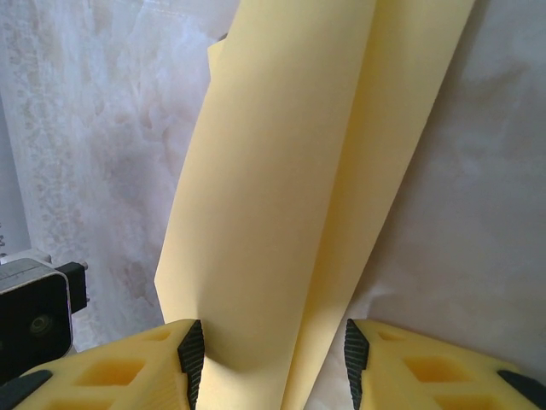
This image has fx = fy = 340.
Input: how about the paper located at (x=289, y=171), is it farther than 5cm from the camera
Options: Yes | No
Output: Yes
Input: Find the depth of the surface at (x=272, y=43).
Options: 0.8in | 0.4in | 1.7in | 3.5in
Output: 3.5in
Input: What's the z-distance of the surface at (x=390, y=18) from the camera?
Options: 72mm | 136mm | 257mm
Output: 72mm
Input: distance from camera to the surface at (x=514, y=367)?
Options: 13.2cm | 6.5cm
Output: 6.5cm
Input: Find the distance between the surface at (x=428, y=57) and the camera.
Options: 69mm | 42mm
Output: 69mm
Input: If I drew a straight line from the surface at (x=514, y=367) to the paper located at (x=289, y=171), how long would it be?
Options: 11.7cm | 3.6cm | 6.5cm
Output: 6.5cm
